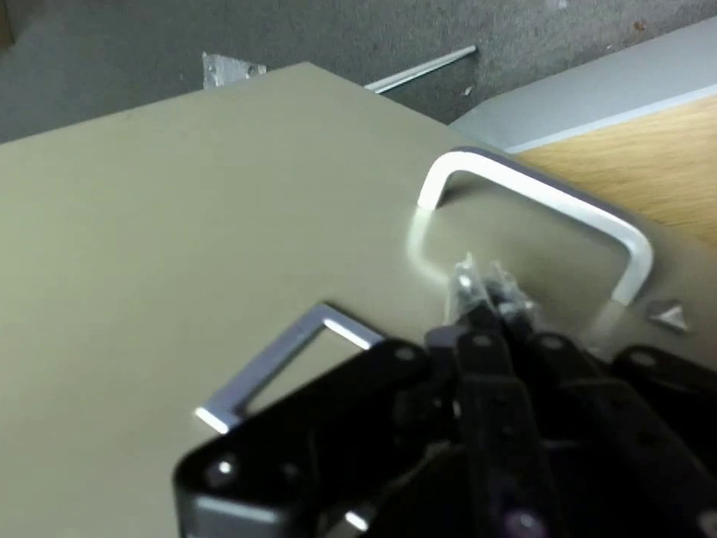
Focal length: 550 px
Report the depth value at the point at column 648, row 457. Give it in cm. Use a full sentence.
The z-distance from the camera to the point at column 648, row 457 is 8.2 centimetres.
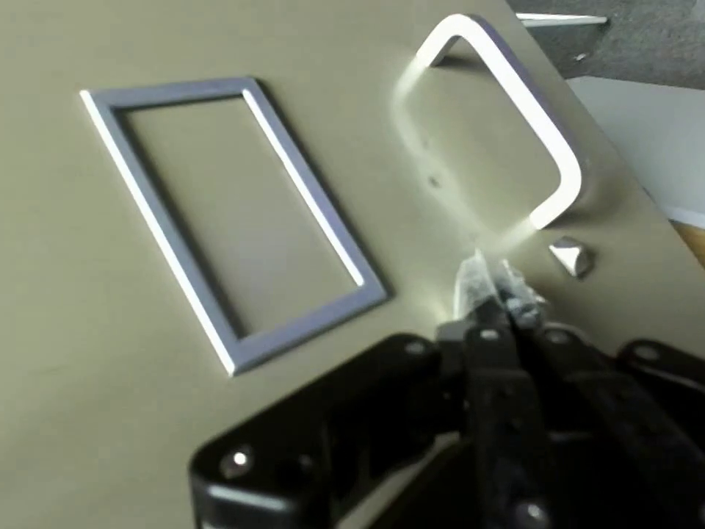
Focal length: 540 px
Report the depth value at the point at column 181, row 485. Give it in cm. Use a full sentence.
The z-distance from the camera to the point at column 181, row 485 is 8.1 centimetres.
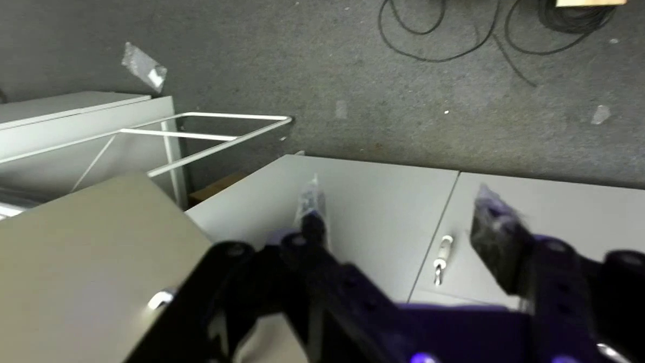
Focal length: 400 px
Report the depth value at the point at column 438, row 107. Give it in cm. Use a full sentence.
The z-distance from the camera to the point at column 438, row 107 is 127.8 centimetres.
